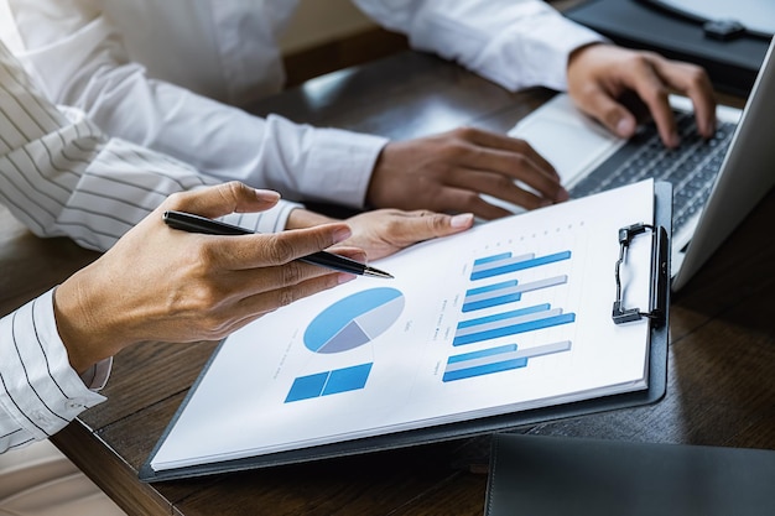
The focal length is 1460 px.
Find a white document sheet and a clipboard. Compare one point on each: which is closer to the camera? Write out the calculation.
White document sheet: pixel (436, 337), depth ≈ 80.8 cm
Clipboard: pixel (503, 420), depth ≈ 73.1 cm
Depths: 73.1 < 80.8
Answer: clipboard
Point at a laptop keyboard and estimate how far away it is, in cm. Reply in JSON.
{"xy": [666, 166], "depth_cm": 104.6}
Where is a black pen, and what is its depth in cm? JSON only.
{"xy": [237, 230], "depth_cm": 79.4}
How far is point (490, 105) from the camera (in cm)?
118.9
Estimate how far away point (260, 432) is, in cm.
78.9
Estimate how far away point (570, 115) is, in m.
1.15
